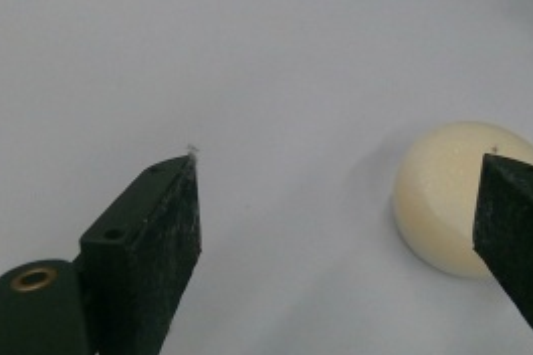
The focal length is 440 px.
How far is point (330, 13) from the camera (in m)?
0.290
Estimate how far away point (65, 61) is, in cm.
25.9
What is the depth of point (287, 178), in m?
0.217
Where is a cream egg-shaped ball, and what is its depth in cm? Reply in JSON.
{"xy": [437, 184], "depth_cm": 17.6}
